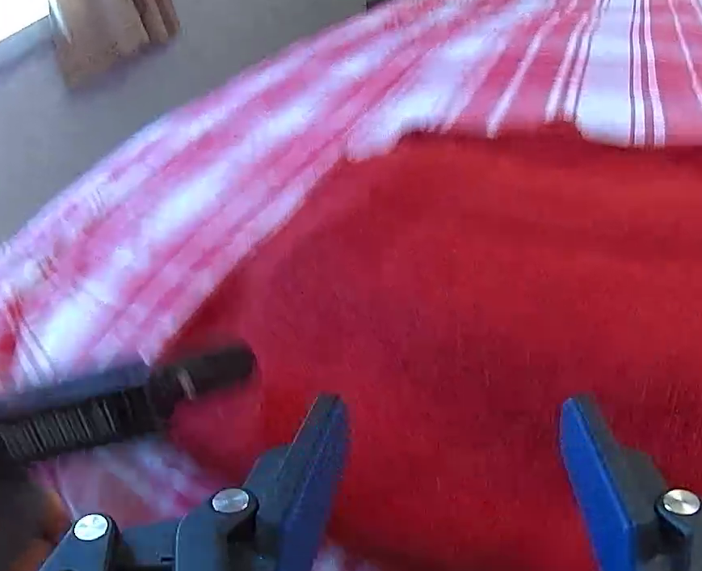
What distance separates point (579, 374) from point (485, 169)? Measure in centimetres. 14.0 cm.
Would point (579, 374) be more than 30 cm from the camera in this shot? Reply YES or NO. NO.
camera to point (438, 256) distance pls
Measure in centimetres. 20.8 cm.
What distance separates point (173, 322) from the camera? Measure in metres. 0.282 m.
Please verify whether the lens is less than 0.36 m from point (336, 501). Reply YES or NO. YES.
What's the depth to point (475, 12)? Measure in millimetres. 707 mm.
